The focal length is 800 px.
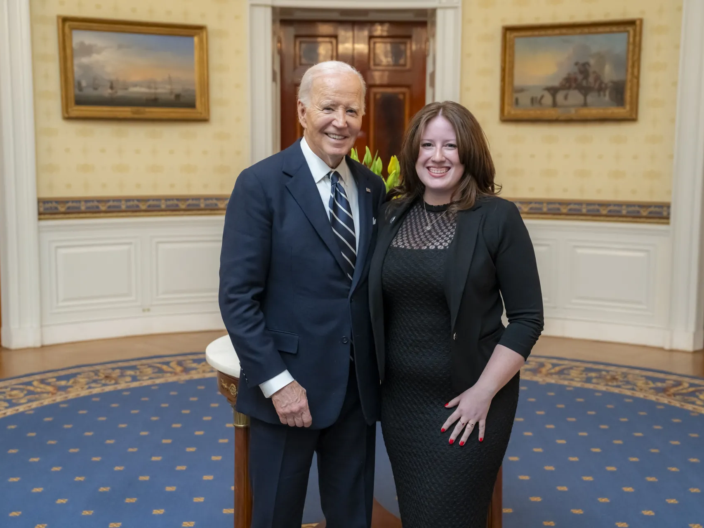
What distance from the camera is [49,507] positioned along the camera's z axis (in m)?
3.32

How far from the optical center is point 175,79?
6405 mm

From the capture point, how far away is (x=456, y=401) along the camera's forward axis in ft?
7.05

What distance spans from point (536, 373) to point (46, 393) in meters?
3.15

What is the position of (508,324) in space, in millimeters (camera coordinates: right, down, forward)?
(424, 165, 2164)

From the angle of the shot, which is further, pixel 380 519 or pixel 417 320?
pixel 380 519

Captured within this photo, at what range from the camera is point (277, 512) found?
7.54 feet

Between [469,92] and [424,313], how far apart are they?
4760 millimetres

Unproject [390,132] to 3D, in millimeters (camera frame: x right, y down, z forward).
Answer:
(334, -1136, 6906)

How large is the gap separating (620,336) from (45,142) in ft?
15.5

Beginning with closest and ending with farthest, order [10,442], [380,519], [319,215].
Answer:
[319,215], [380,519], [10,442]

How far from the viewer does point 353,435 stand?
2.32 metres

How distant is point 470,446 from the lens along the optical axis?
2.15m

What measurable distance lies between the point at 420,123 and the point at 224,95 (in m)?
4.66

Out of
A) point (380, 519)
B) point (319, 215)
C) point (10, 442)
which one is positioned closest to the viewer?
point (319, 215)

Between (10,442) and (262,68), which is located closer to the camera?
(10,442)

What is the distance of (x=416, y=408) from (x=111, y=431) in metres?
2.55

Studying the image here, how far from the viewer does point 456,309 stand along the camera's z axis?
2078 mm

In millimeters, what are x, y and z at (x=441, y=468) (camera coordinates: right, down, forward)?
(242, 552, 2163)

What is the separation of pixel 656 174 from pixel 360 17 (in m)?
2.72

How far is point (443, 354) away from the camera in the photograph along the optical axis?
2149 mm

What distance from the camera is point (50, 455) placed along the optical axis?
3902 millimetres

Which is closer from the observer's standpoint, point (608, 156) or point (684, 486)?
point (684, 486)
